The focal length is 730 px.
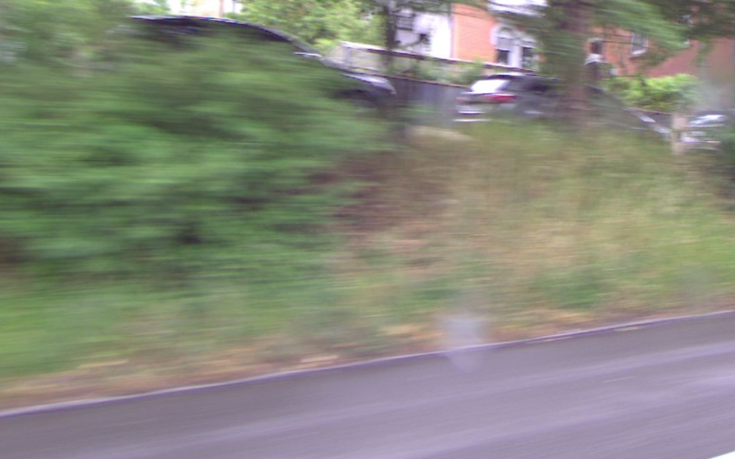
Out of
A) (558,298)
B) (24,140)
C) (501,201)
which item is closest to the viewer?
(24,140)

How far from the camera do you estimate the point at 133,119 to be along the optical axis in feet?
23.3

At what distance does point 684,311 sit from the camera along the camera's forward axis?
26.6 feet

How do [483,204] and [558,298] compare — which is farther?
[483,204]

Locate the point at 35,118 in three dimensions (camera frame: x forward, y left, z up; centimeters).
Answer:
(697, 291, 97)

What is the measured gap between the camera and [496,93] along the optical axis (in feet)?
41.5

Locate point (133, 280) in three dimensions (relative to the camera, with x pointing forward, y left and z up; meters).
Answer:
(6.51, 1.91, -0.40)

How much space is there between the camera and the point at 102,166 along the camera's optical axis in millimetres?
7138

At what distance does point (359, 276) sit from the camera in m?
7.29

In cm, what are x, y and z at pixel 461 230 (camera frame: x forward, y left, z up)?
(848, -110, -2)

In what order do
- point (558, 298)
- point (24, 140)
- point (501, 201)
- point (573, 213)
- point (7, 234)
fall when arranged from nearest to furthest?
point (24, 140) < point (7, 234) < point (558, 298) < point (501, 201) < point (573, 213)

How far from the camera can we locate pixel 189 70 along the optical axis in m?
6.91

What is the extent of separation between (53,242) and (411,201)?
4.25 metres

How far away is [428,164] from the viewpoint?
31.6ft

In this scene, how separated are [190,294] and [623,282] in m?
4.61

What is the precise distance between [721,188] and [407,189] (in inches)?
229

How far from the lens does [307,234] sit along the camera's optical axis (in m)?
7.67

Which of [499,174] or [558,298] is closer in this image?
[558,298]

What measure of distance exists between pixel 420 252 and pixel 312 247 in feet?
3.76

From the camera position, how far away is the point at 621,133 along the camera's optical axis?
11252mm

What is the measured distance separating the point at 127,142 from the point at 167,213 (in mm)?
816

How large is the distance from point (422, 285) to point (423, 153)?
296cm

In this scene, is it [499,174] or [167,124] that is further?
[499,174]
